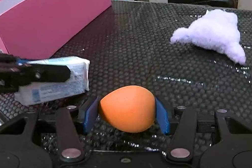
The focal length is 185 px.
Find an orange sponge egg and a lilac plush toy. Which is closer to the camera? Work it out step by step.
Orange sponge egg: pixel (128, 108), depth ≈ 12.0 cm
Lilac plush toy: pixel (214, 36), depth ≈ 22.5 cm
Compare the depths: 12.0 < 22.5
Closer: orange sponge egg
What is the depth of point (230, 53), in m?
0.213
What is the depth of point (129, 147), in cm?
15.7
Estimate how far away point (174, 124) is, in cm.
9.3
